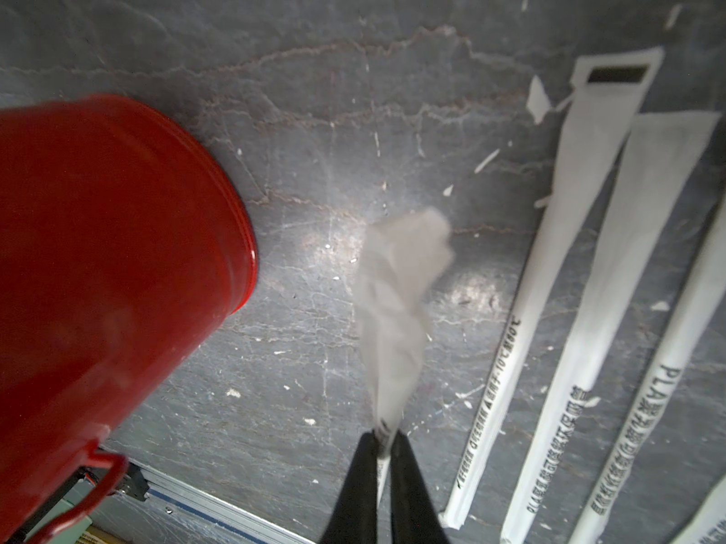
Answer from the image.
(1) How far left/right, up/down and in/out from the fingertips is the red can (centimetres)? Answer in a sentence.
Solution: That's 7.1 centimeters left, 5.4 centimeters up and 0.8 centimeters forward.
